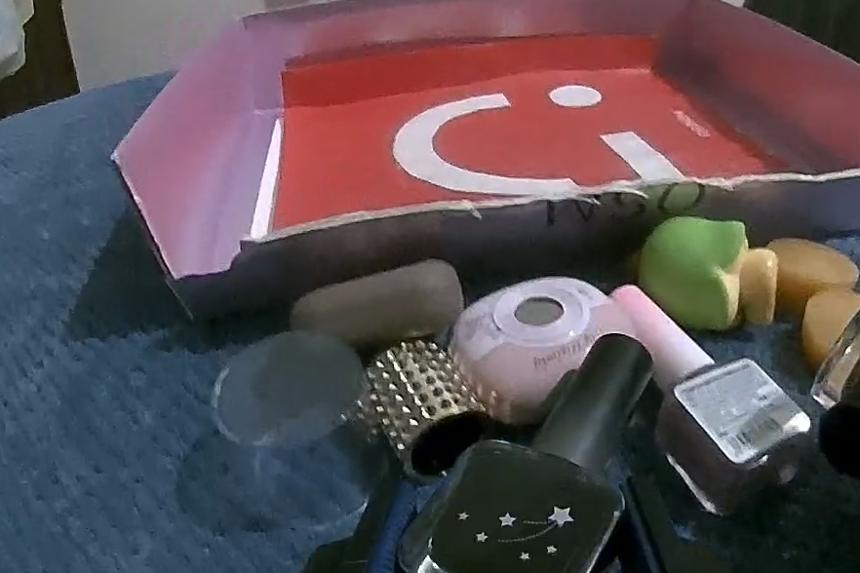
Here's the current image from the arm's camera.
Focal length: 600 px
If the wrist camera were aimed at the grey stone, which way should it pan to aim at the pink cap at column 663, row 333, right or left?
[A] right [B] left
A
Which side of the image is free of the pink cap at column 663, row 333, left or right?
[A] right [B] left
B
If a waterline drawn on the image rose steadily from its bottom edge, which of the gold studded tube or the grey stone would it reach last?
[A] the grey stone [B] the gold studded tube
A
Suppose the robot wants the big box at column 206, row 186 dead centre in its view. Should it rotate the camera right or left?
[A] right [B] left
B
A rope from the camera is just long enough to reach the black nail polish bottle at column 518, row 542. Would it reach the gold studded tube too?
[A] yes [B] no
B
